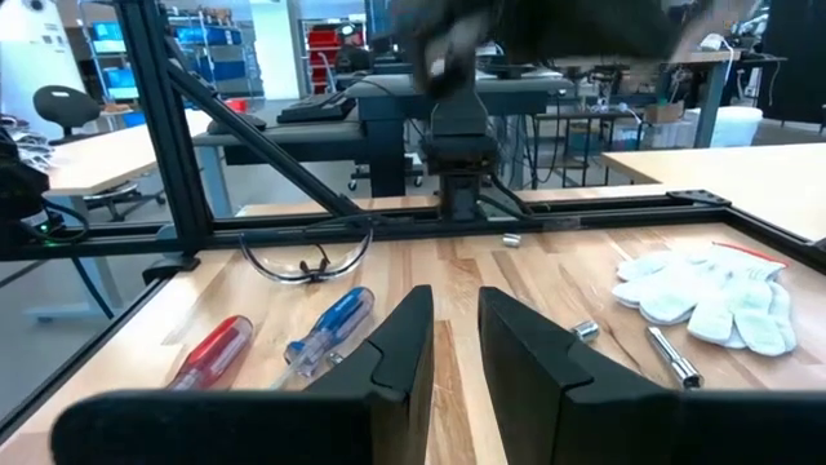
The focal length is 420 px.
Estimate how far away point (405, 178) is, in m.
0.93
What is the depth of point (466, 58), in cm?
22.7
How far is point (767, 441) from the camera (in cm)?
3.6
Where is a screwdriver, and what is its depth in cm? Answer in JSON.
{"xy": [208, 362], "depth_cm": 31.7}
